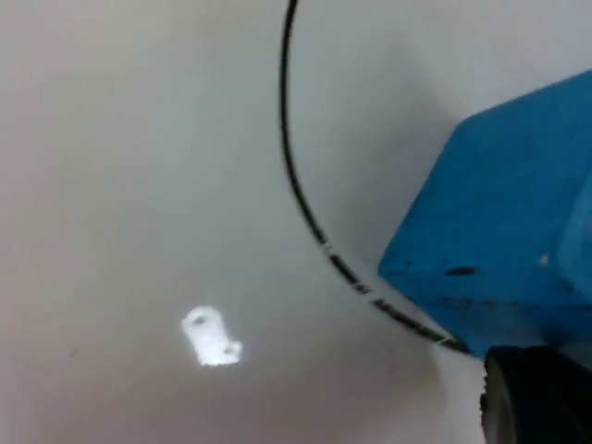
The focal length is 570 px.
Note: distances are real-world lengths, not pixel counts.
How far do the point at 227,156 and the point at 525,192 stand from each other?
6.3 centimetres

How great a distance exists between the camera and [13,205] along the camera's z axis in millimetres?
109

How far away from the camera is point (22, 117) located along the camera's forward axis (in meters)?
0.112

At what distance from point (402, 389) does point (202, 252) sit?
61 millimetres

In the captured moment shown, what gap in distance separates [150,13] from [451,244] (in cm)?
8.2

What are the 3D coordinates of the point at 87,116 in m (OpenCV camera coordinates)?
(-0.043, -0.024, 0.117)

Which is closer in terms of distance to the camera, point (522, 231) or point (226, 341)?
point (522, 231)

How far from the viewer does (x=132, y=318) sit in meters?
0.116

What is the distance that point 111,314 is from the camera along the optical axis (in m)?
0.115

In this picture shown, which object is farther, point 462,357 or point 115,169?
point 462,357

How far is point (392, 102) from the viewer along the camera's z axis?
5.86 inches

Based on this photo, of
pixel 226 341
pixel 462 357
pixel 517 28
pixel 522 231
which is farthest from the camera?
pixel 517 28

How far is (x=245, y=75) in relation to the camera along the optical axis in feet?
0.434

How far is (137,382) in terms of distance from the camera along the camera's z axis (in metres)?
0.115

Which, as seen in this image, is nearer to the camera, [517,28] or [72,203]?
[72,203]

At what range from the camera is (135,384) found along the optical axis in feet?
0.378

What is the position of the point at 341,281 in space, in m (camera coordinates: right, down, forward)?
(0.010, 0.012, 0.137)

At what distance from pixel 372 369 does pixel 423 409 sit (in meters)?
0.018

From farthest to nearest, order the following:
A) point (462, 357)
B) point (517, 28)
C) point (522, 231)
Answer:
point (517, 28) > point (462, 357) > point (522, 231)

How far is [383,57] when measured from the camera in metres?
0.149

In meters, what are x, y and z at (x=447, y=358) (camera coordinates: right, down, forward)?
(0.038, 0.033, 0.148)

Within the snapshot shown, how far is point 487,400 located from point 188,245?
7.1 centimetres
